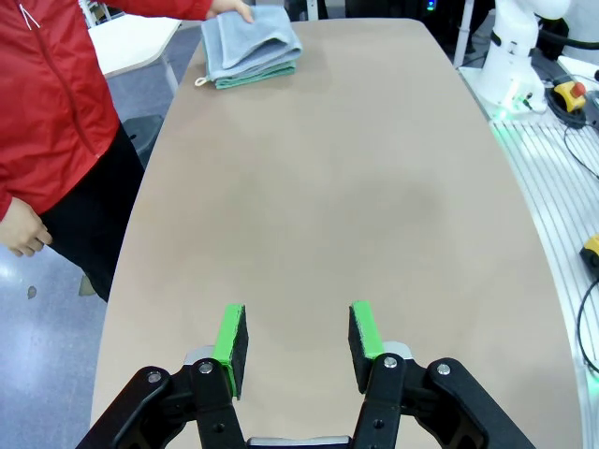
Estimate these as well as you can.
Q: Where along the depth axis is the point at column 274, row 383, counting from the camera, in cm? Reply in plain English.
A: From the lens, the point at column 274, row 383 is about 33.7 cm away.
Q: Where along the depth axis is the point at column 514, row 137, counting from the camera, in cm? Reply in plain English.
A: From the lens, the point at column 514, row 137 is about 68.1 cm away.
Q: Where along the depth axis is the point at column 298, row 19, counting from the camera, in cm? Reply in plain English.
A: From the lens, the point at column 298, row 19 is about 209.4 cm away.
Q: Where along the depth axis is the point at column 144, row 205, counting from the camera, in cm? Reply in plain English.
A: From the lens, the point at column 144, row 205 is about 49.0 cm away.
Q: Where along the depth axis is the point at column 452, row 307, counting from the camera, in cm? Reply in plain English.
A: From the lens, the point at column 452, row 307 is about 35.9 cm away.
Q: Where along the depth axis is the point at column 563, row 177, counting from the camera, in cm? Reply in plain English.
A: From the lens, the point at column 563, row 177 is about 61.0 cm away.
